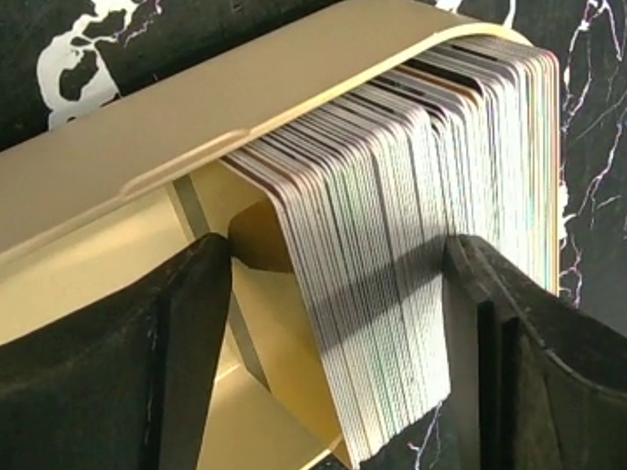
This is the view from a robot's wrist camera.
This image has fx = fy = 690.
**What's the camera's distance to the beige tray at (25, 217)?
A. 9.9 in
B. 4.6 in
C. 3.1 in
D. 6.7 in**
B. 4.6 in

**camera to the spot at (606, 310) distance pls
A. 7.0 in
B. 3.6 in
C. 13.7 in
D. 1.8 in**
C. 13.7 in

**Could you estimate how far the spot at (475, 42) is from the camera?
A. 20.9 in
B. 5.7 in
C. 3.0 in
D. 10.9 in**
B. 5.7 in

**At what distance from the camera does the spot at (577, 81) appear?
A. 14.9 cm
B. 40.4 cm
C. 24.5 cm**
C. 24.5 cm

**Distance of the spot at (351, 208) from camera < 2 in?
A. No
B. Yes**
A. No

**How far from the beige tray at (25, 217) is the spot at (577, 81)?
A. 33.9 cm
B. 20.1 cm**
B. 20.1 cm

